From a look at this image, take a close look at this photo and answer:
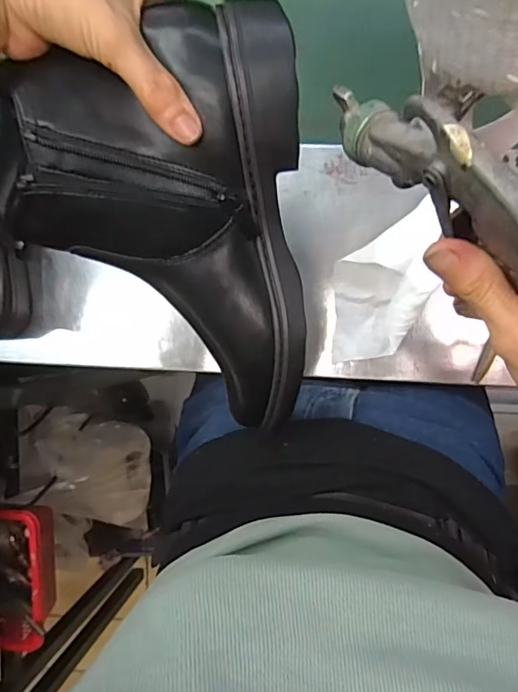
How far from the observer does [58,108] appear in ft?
0.95

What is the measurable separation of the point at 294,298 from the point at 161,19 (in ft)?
0.54

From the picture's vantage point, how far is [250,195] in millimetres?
323

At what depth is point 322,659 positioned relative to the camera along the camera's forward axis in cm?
20.7

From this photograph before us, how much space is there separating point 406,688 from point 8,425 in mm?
780

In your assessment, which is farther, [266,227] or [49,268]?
[49,268]

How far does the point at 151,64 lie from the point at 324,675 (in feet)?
0.97

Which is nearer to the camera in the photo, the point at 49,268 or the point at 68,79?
the point at 68,79

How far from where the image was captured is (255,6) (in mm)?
296

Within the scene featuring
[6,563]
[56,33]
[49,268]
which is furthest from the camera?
[6,563]

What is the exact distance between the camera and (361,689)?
195 mm

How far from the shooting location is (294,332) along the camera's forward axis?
0.35 meters

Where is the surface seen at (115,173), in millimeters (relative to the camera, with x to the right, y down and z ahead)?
(-78, -94, 310)

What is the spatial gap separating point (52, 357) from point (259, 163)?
1.579ft

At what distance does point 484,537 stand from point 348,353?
0.736 feet

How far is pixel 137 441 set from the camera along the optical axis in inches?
38.28

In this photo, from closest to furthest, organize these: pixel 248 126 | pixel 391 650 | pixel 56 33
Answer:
pixel 391 650 → pixel 56 33 → pixel 248 126

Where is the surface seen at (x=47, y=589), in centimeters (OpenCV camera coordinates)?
(-30.5, 35.8, 75.3)

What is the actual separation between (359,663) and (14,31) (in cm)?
33.3

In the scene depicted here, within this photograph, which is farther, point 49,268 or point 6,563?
point 6,563

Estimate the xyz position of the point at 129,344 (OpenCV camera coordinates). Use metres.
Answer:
(-0.181, 0.003, 0.770)

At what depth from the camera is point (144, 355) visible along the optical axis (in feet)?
2.56

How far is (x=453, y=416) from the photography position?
49.0 cm
